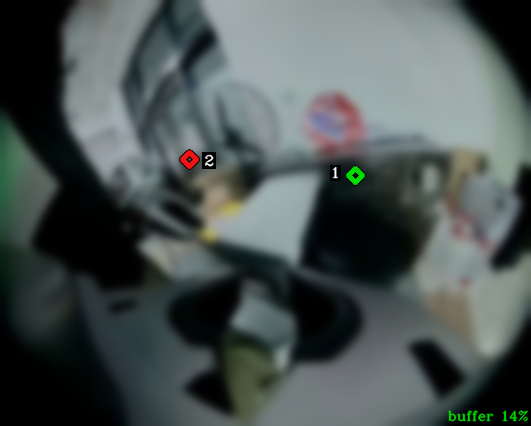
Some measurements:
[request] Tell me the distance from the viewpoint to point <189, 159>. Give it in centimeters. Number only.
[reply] 201.5
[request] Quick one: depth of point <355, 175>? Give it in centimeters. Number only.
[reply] 26.5
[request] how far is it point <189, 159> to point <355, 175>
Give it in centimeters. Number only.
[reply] 252.4
